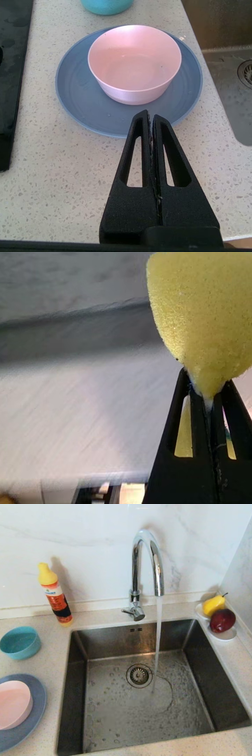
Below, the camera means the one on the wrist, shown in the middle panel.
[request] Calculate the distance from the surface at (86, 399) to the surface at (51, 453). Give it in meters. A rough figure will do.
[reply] 0.06 m
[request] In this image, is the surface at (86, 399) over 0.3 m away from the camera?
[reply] no
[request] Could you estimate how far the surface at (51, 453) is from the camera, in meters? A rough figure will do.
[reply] 0.26 m
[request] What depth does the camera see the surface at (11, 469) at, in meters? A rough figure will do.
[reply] 0.28 m
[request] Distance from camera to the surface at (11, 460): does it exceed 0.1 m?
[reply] yes
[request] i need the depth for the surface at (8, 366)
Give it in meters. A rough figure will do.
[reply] 0.25 m
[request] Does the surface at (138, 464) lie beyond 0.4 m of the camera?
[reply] no
